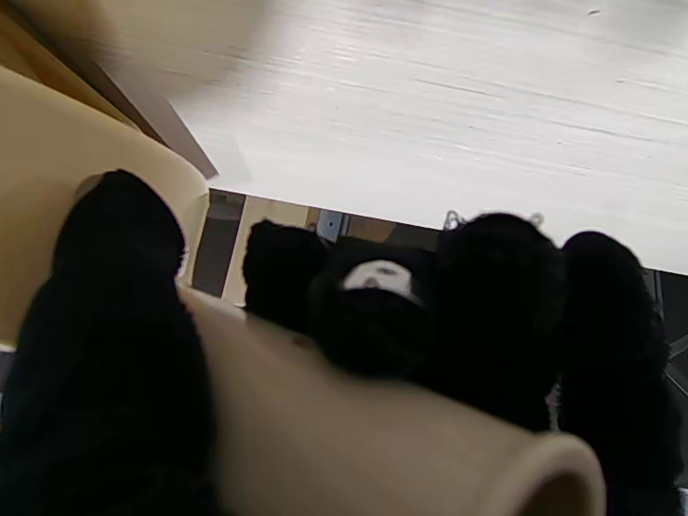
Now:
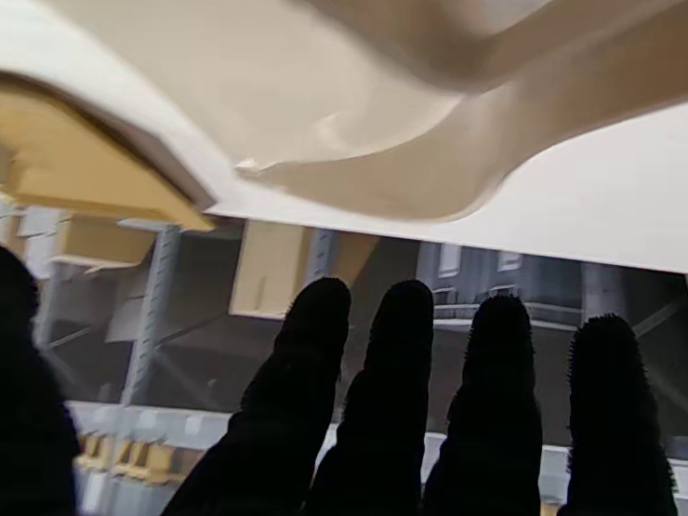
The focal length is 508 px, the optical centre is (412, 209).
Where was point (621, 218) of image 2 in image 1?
out of view
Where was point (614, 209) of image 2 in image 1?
out of view
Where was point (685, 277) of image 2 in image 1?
out of view
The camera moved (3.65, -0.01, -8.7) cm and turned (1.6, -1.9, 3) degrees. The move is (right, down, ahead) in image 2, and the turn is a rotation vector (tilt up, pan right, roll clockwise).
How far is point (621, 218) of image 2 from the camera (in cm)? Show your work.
In image 1: out of view, so can't triangulate
Depth by eye: about 36.9 cm
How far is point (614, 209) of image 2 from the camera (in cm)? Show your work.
In image 1: out of view, so can't triangulate
Depth by eye: about 35.7 cm
